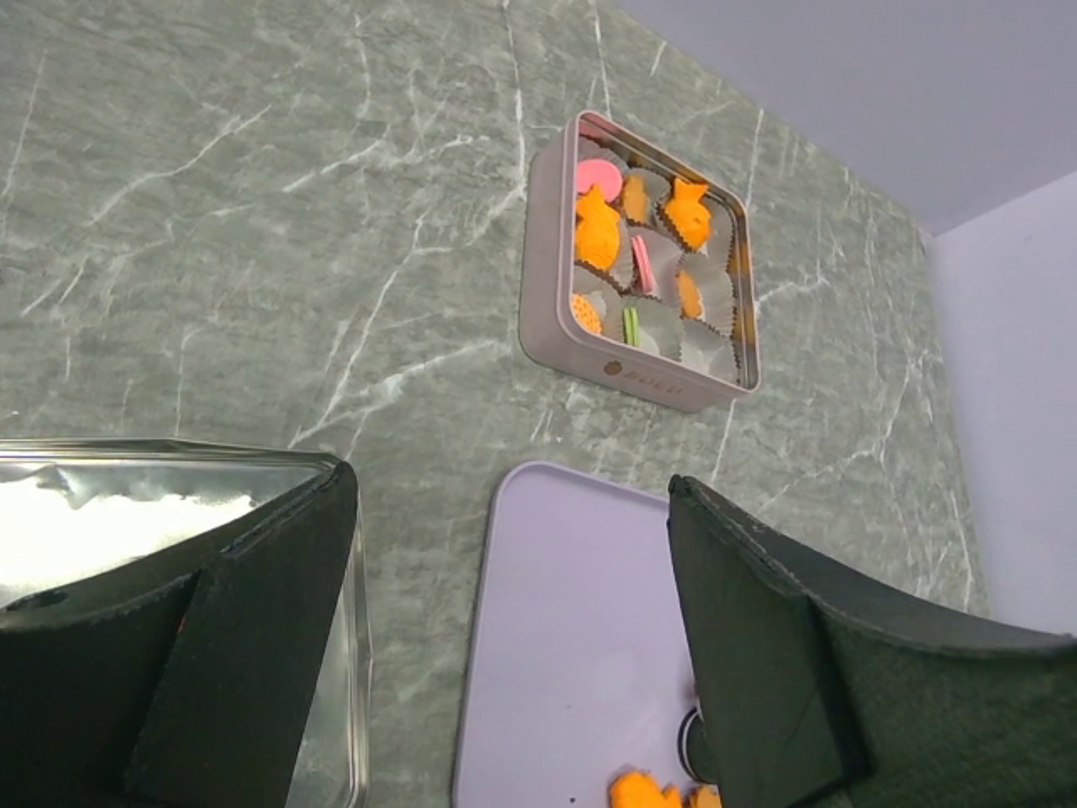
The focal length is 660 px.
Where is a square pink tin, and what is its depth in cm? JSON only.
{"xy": [559, 344], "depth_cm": 43.2}
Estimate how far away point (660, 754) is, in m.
0.420
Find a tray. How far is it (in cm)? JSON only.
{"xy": [581, 697], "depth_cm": 40.0}
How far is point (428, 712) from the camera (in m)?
0.349
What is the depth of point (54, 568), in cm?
27.7
